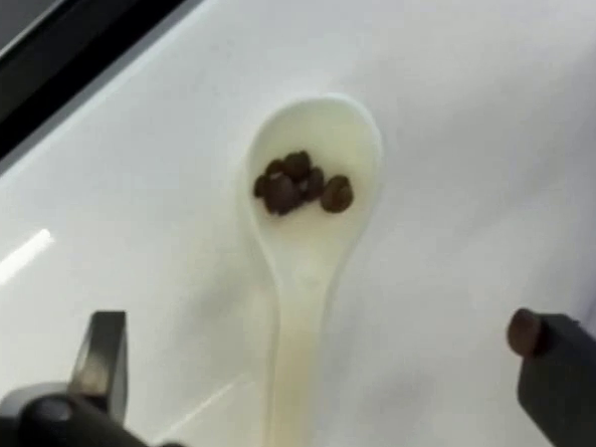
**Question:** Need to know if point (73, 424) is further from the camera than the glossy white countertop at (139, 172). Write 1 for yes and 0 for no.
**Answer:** 0

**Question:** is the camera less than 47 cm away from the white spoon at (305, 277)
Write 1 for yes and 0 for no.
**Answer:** 1

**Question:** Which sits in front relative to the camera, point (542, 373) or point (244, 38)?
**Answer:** point (542, 373)

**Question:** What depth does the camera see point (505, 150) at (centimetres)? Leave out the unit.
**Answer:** 21.6

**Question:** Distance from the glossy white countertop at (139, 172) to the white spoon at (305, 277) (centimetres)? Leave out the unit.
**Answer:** 5.5

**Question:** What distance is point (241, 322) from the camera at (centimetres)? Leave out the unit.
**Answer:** 21.3

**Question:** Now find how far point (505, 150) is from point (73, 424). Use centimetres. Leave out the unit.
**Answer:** 15.1

